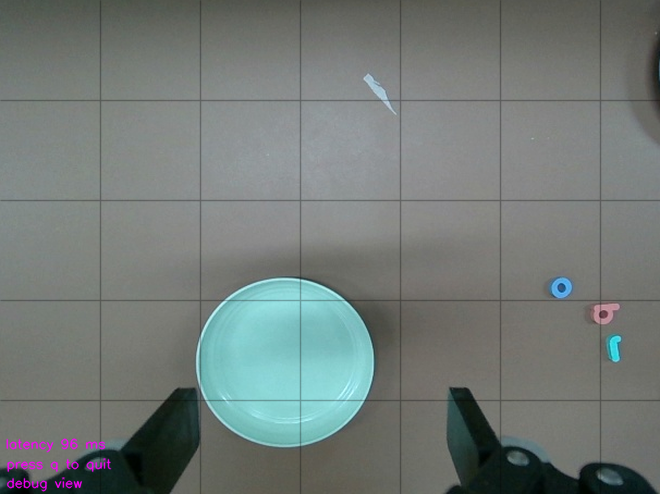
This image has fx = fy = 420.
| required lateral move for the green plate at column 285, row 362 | Left. |
